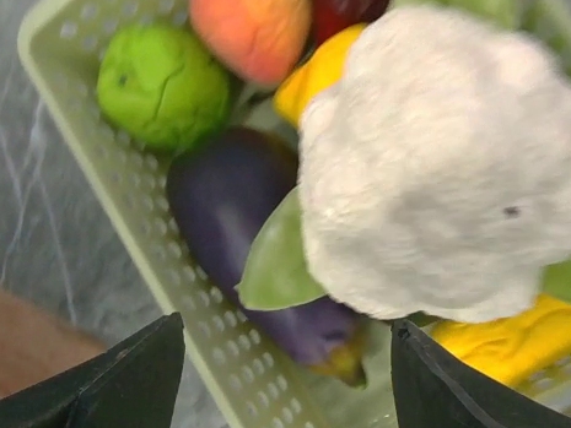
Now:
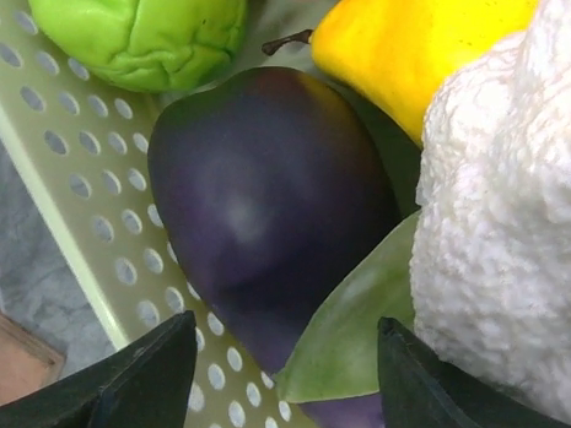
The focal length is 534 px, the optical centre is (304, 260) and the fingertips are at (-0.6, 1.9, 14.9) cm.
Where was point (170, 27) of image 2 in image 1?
[181, 106]
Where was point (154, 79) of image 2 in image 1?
[170, 139]
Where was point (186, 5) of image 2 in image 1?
[189, 93]
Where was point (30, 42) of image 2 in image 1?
[101, 121]
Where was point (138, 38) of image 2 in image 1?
[163, 113]
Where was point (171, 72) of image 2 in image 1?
[181, 134]
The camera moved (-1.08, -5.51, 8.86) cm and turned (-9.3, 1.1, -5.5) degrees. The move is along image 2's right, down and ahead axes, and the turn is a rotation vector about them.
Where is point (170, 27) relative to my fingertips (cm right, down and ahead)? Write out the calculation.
Match in image 1: (181, 106)
Lens distortion: small
Corrected for the turn = (181, 106) rotated by (9.3, -1.1, 5.5) degrees = (182, -7)
Shift in y = -7 - 27 = -34 px
Pixels from centre = -7 - 260 = -267 px
Depth = (focal length · move down - pixels from centre · move ahead) / shift = (534 · (-5.51) - (-267) · 8.86) / (-34) = (-2942.34 - (-2365.62)) / (-34) = -576.72 / (-34) = 17.0 cm
Right of the camera = (x - centre x) · depth / focal length = (170 - 304) · 17.0 / 534 = -4.3 cm
Down from the camera = (y - centre y) · depth / focal length = (27 - 260) · 17.0 / 534 = -7.4 cm
Offset = (right, down, depth) - fingertips = (-4.3, -7.4, 17.0) - (-0.6, 1.9, 14.9) = (-3.7, -9.3, 2.1) cm
Is that point where the fingertips would close? no
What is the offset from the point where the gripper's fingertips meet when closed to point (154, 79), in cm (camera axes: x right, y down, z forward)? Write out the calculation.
Match in image 1: (170, 139)
Lens distortion: small
Corrected for the turn = (170, 139) rotated by (9.3, -1.1, 5.5) degrees = (169, 29)
Shift in y = 29 - 79 = -50 px
Pixels from centre = 29 - 260 = -231 px
Depth = (focal length · move down - pixels from centre · move ahead) / shift = (534 · (-5.51) - (-231) · 8.86) / (-50) = (-2942.34 - (-2046.66)) / (-50) = -895.68 / (-50) = 17.9 cm
Right of the camera = (x - centre x) · depth / focal length = (154 - 304) · 17.9 / 534 = -5.0 cm
Down from the camera = (y - centre y) · depth / focal length = (79 - 260) · 17.9 / 534 = -6.1 cm
Offset = (right, down, depth) - fingertips = (-5.0, -6.1, 17.9) - (-0.6, 1.9, 14.9) = (-4.4, -8.0, 3.0) cm
Is that point where the fingertips would close? no
